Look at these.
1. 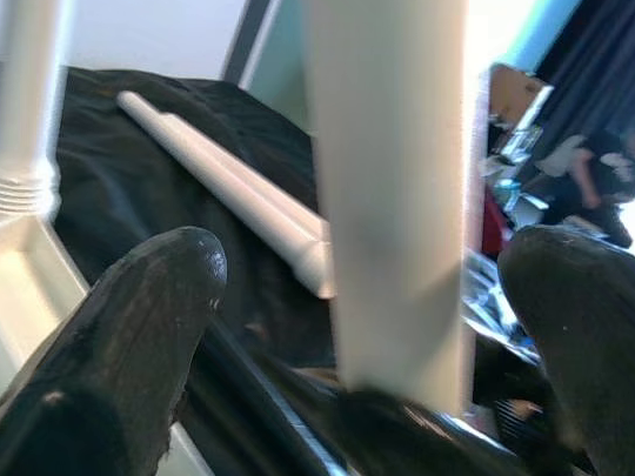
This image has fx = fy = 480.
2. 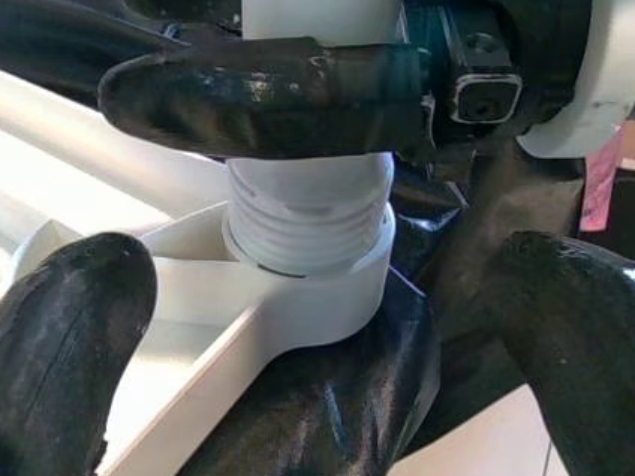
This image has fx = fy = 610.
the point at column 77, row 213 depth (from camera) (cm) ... 22.1
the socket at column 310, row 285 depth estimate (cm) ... 19.4
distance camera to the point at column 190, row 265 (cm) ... 19.1
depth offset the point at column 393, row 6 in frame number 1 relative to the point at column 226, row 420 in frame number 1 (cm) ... -22.0
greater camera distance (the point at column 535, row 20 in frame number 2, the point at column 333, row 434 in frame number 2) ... point at column 333, row 434 in frame number 2
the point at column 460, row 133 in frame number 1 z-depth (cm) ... 8.8
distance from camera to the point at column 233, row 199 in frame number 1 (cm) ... 54.1
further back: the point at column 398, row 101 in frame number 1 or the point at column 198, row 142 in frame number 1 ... point at column 198, row 142 in frame number 1
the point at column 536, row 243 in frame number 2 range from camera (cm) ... 9.3
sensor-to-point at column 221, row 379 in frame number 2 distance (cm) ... 17.6
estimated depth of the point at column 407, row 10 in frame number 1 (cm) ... 8.3
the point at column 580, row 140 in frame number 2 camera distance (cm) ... 14.2
